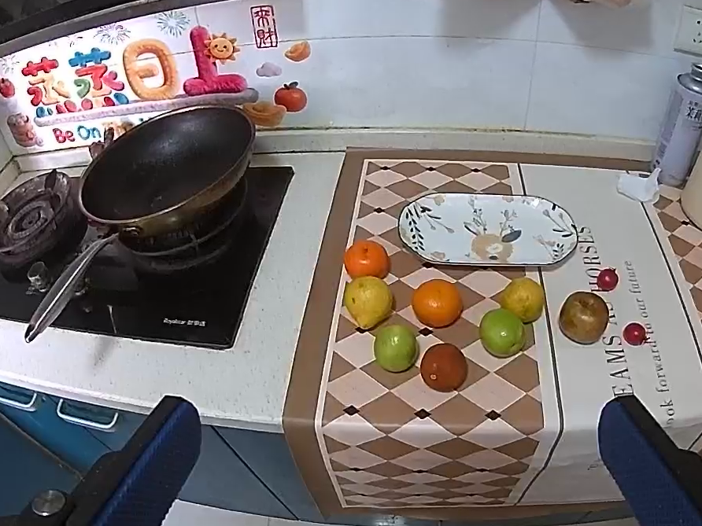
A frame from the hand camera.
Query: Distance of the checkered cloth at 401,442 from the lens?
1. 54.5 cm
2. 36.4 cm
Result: 1.
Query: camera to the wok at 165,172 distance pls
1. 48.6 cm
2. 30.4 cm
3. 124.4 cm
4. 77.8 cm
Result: 4.
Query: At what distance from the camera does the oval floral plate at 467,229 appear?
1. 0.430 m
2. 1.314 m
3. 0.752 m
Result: 3.
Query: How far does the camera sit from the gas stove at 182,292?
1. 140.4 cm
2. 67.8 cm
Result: 2.
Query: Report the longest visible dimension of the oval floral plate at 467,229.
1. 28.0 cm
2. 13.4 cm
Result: 1.
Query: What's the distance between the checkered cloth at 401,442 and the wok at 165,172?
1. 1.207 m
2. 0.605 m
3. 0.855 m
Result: 2.
